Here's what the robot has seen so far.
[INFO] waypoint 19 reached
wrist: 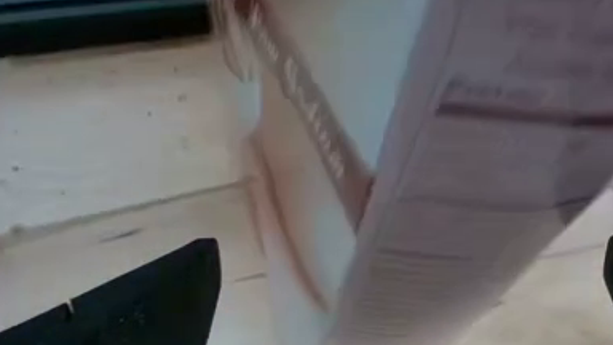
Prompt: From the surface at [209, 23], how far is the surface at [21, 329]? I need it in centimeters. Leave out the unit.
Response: 23.7

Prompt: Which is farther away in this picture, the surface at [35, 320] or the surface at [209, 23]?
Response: surface at [209, 23]

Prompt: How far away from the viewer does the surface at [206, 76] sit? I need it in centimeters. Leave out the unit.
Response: 27.1

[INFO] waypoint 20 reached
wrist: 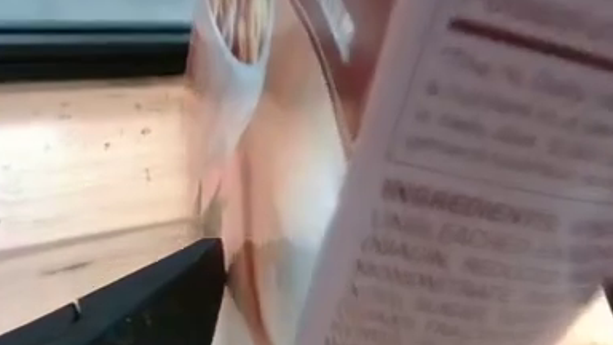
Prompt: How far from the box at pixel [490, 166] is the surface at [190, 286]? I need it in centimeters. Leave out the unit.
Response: 5.7

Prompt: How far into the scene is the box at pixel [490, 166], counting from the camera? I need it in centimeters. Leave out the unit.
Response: 5.8

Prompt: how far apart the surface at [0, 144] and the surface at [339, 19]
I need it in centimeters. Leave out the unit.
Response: 19.9

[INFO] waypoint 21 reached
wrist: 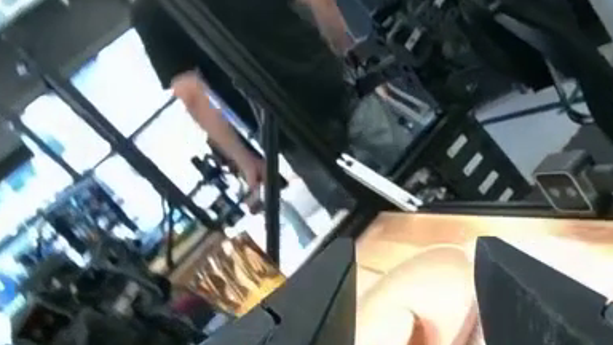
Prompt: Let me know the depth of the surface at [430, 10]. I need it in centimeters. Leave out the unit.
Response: 76.5

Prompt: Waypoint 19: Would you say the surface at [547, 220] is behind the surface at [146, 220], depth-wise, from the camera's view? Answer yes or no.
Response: no

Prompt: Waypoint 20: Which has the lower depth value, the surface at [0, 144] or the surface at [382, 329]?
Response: surface at [382, 329]

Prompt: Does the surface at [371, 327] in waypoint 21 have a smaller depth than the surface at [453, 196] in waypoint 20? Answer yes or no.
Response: no

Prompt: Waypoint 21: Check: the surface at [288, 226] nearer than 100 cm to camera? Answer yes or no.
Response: yes

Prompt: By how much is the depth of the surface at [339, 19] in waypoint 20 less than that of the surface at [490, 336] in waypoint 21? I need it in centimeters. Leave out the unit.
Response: 2.6

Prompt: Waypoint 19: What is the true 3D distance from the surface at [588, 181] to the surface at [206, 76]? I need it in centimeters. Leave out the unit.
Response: 21.9

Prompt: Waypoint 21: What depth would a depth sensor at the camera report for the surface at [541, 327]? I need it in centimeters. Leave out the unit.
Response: 7.0

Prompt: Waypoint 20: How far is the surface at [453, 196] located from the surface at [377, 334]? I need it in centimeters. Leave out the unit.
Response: 2.7

